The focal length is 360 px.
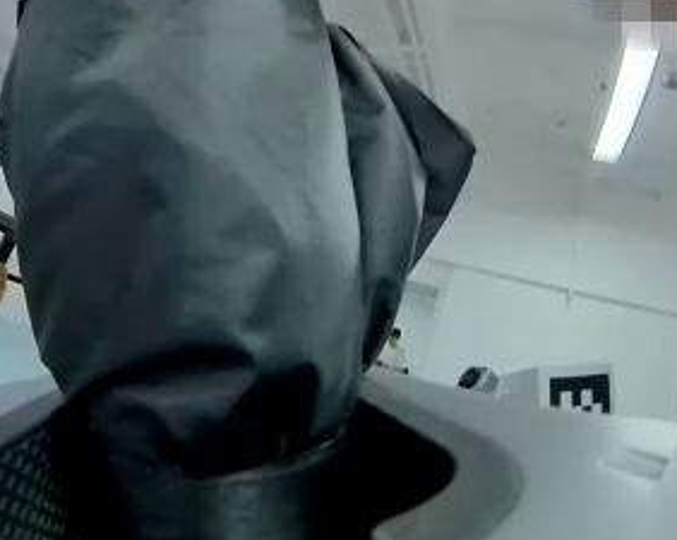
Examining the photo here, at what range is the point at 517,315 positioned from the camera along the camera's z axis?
3512mm

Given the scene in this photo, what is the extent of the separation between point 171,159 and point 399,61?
3.461 metres

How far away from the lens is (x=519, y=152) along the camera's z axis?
149.44 inches

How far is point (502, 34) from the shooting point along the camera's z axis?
8.174ft

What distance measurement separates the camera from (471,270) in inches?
146.66

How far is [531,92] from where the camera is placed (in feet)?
9.899

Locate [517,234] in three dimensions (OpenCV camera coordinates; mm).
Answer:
(1774, -302, 3670)

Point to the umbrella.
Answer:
[190,214]

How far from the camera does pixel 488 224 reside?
12.379 ft

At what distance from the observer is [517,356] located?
342.7 centimetres

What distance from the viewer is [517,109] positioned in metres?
3.293

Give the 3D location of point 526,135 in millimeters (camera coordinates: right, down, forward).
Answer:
(2002, -1275, 3629)
